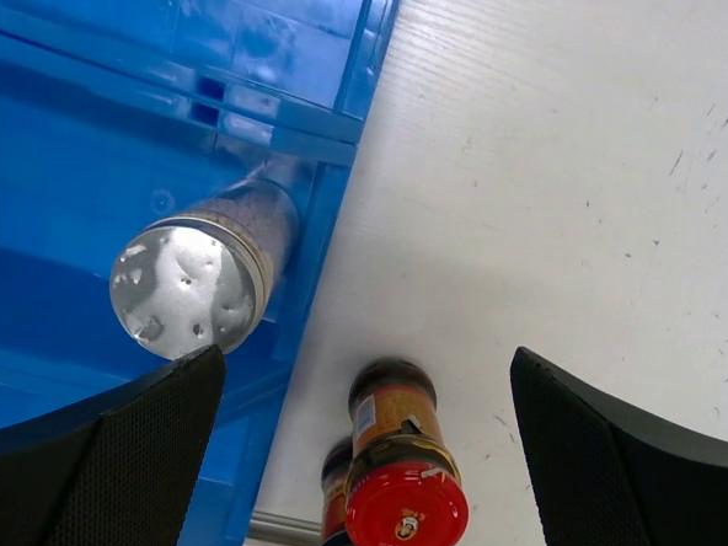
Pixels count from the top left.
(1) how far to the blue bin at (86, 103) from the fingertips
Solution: around 10.5 in
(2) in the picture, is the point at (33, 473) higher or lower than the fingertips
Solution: lower
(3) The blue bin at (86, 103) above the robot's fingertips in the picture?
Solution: yes
